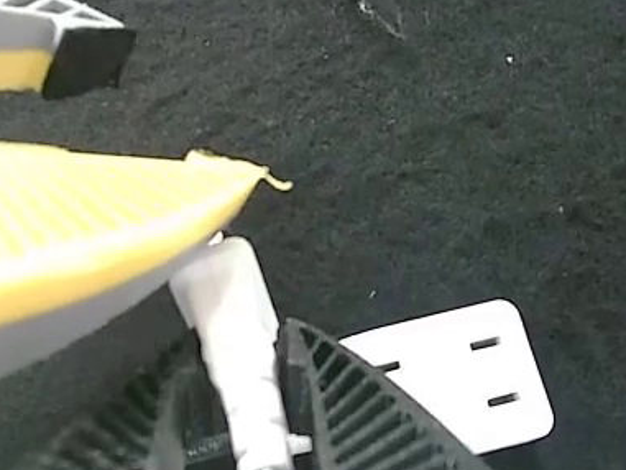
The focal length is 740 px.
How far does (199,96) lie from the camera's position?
0.200 metres

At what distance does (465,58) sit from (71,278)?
145mm

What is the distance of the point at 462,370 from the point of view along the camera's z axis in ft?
0.503

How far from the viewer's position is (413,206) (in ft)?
0.614

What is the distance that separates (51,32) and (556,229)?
124mm

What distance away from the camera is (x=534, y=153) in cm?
19.1

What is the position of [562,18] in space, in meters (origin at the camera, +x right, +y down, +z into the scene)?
(0.068, -0.059, 0.205)

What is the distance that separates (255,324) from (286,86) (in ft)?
0.316

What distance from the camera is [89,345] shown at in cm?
17.8

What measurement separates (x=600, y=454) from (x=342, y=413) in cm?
8.7

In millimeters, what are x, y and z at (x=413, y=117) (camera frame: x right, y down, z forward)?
(26, -31, 196)

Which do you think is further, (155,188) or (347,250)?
(347,250)

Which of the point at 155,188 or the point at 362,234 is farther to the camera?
the point at 362,234

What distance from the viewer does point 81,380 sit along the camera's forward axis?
17.4cm

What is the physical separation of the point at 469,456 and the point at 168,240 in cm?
4.8

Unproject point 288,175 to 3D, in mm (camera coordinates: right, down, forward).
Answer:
(-6, -15, 191)

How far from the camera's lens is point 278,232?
186 millimetres

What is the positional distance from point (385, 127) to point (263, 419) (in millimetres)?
105

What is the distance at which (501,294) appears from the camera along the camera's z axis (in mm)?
178

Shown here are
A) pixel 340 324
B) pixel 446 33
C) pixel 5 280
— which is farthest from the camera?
pixel 446 33

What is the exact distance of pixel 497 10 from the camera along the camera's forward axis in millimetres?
207

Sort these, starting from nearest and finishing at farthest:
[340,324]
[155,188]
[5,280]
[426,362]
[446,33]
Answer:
[5,280]
[155,188]
[426,362]
[340,324]
[446,33]

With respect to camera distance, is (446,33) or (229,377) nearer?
(229,377)
